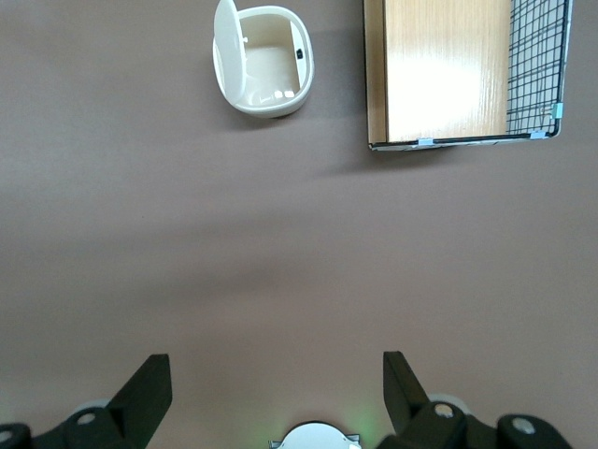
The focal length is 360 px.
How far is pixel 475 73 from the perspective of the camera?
44.8 cm

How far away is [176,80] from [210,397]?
60.4cm

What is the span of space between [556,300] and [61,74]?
3.214 ft

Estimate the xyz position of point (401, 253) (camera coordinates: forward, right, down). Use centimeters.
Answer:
(66.1, 18.0, 5.3)

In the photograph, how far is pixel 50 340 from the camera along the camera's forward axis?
70.4 centimetres

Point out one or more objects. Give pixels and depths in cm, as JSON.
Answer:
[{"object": "trash can", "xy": [264, 61], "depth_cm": 58.2}]

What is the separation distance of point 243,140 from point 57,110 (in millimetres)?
329

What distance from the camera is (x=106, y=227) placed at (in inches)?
25.95

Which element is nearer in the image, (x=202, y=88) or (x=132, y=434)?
(x=132, y=434)

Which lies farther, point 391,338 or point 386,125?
point 391,338

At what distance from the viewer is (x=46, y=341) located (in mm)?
705

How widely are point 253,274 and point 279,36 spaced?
403mm

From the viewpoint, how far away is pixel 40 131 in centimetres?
62.8

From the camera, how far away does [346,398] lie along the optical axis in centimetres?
71.8

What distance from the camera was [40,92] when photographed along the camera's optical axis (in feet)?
2.02

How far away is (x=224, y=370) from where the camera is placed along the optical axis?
0.71m

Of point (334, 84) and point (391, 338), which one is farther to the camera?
point (391, 338)

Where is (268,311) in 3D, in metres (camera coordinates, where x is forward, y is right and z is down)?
(0.686, -0.066, 0.164)
